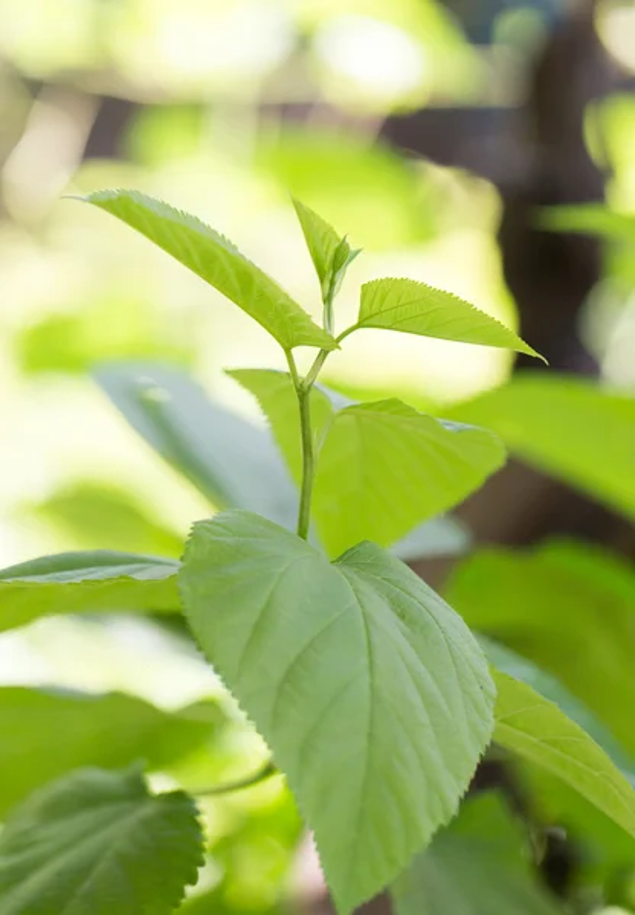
- estimated depth of the green stem at (306,444) (millimeters): 464
